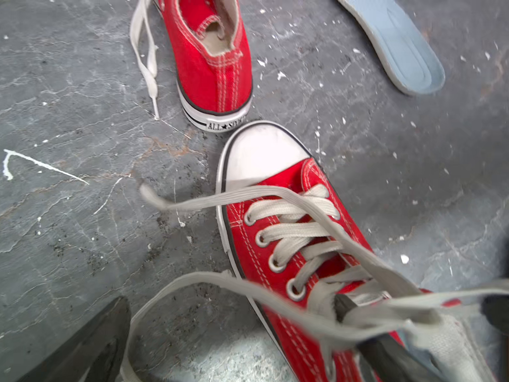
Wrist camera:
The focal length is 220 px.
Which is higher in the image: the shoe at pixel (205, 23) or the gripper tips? The shoe at pixel (205, 23) is higher in the image.
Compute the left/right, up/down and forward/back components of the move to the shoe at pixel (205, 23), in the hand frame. 22 millimetres to the left, 122 millimetres up and 174 millimetres forward to get there.
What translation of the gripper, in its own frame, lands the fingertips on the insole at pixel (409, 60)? 217 millimetres to the right, 96 millimetres up and 237 millimetres forward to get there.
